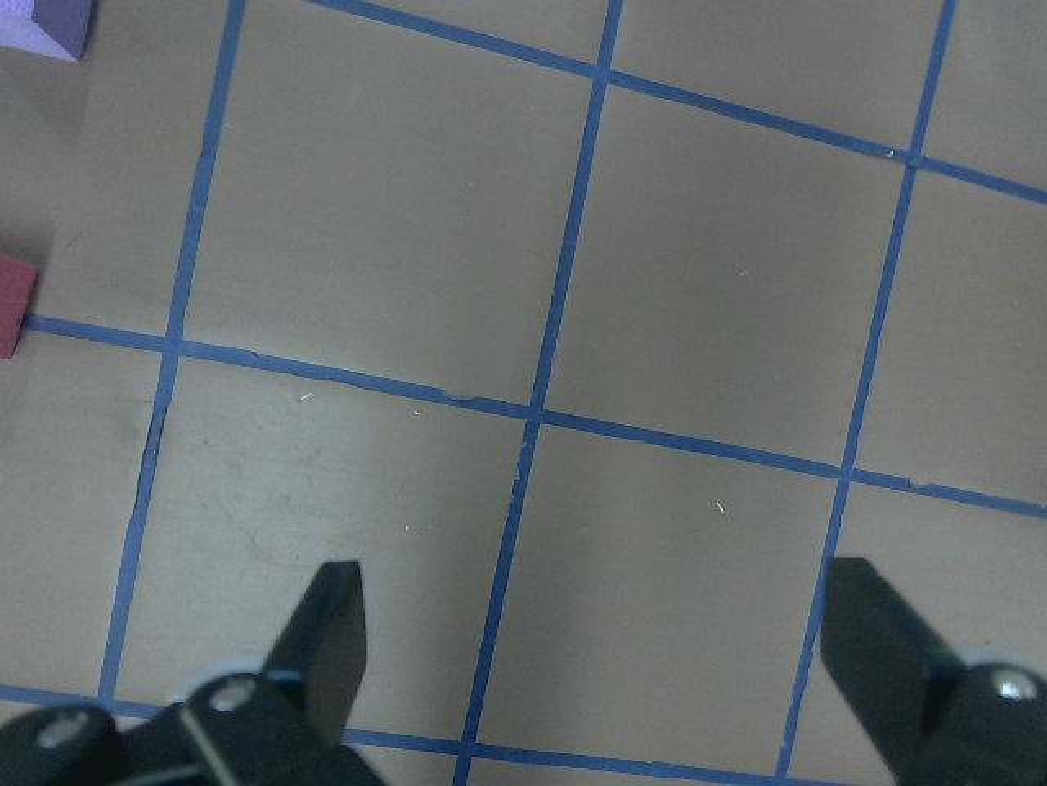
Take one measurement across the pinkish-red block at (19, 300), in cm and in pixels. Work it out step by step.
Physical size ~ 5.2 cm
Opposite edges: (19, 261), (19, 343)
Size in the image = 343 - 261 = 82 px
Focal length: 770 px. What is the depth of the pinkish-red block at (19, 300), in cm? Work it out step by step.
Distance = focal length * physical size / size in the image = 770 * 5.2 / 82 = 48.8 cm
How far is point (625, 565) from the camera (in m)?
0.54
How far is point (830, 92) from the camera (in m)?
0.55
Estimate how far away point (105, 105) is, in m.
0.47
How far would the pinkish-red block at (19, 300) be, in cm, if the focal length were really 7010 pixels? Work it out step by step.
Distance = focal length * physical size / size in the image = 7010 * 5.2 / 82 = 444.5 cm
